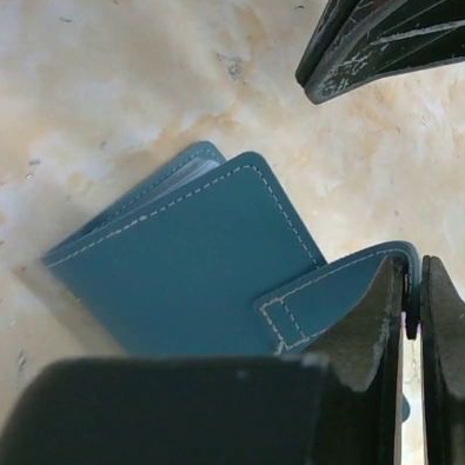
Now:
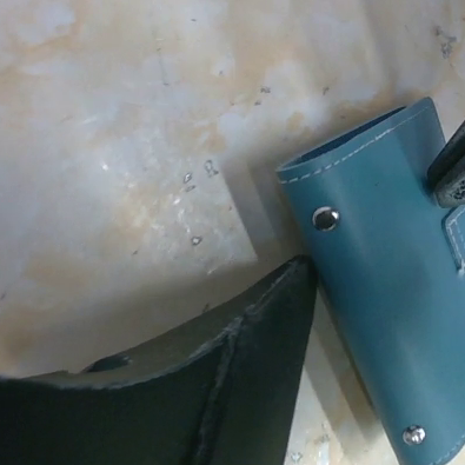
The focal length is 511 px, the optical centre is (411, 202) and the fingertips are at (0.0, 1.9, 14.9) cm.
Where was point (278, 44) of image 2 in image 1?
[36, 120]
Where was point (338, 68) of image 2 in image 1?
[111, 122]
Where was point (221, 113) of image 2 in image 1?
out of view
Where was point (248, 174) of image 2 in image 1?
[36, 235]
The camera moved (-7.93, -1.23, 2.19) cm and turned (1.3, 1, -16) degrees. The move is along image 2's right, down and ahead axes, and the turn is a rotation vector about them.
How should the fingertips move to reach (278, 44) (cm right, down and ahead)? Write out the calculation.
Match in image 1: (36, 120)
Lens distortion: small
With the camera's turn undone = (36, 120) rotated by (-1.3, -1, 16) degrees = (60, 29)
Shift in x = 60 - 278 = -218 px
Pixels from centre = 60 - 411 = -351 px
Depth = (focal length × move right - pixels from centre × move ahead) / shift = (511 × (-7.93) - (-351) × 2.19) / (-218) = (-4052.23 - (-768.69)) / (-218) = -3283.54 / (-218) = 15.1 cm
Right of the camera = (x - centre x) × depth / focal length = (278 - 411) × 15.1 / 511 = -3.9 cm
Down from the camera = (y - centre y) × depth / focal length = (44 - 202) × 15.1 / 511 = -4.7 cm
From the fingertips = (right, down, depth) - fingertips = (-3.9, -4.7, 15.1) - (0.0, 1.9, 14.9) = (-3.9, -6.6, 0.2) cm
Between the fingers? no
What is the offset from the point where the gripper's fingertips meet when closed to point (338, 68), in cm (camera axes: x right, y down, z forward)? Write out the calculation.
Match in image 1: (111, 122)
Lens distortion: small
With the camera's turn undone = (111, 122) rotated by (-1.3, -1, 16) degrees = (133, 52)
Shift in x = 133 - 338 = -205 px
Pixels from centre = 133 - 411 = -278 px
Depth = (focal length × move right - pixels from centre × move ahead) / shift = (511 × (-7.93) - (-278) × 2.19) / (-205) = (-4052.23 - (-608.82)) / (-205) = -3443.41 / (-205) = 16.8 cm
Right of the camera = (x - centre x) × depth / focal length = (338 - 411) × 16.8 / 511 = -2.4 cm
Down from the camera = (y - centre y) × depth / focal length = (68 - 202) × 16.8 / 511 = -4.4 cm
From the fingertips = (right, down, depth) - fingertips = (-2.4, -4.4, 16.8) - (0.0, 1.9, 14.9) = (-2.4, -6.3, 1.9) cm
Between the fingers? no
